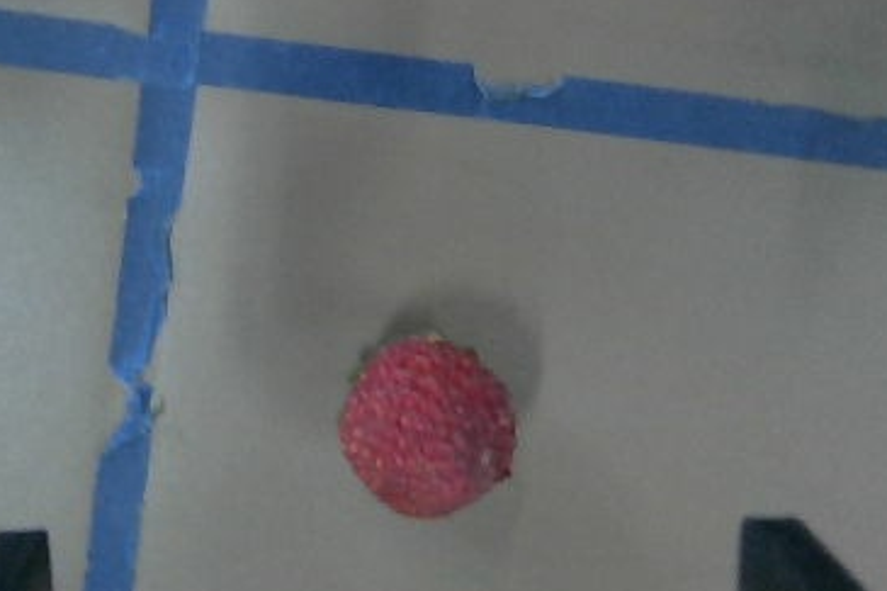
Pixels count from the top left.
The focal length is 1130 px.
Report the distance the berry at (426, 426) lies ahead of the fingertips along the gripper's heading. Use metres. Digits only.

0.026

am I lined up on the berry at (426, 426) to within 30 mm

yes

